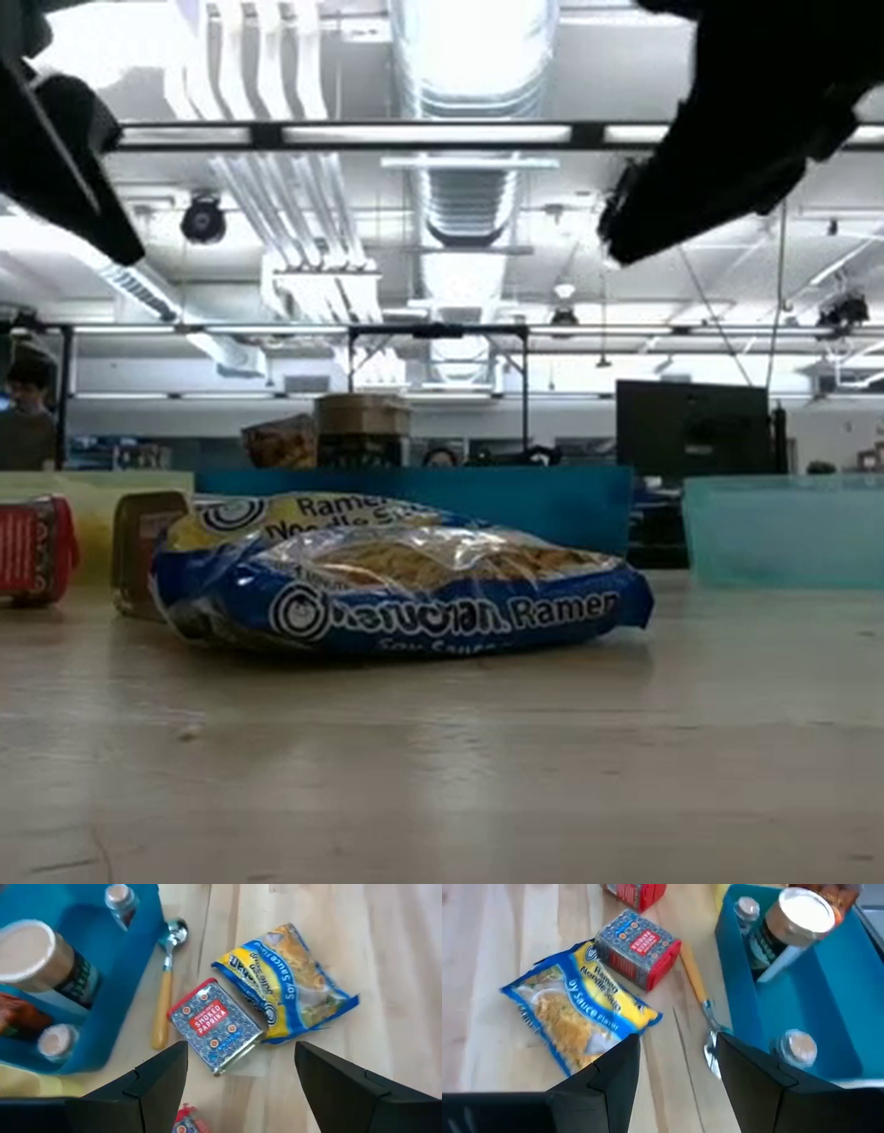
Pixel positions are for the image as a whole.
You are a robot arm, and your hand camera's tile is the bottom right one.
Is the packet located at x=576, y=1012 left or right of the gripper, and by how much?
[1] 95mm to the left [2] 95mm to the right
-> 1
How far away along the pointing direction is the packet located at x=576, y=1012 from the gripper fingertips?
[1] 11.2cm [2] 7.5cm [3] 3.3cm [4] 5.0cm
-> 1
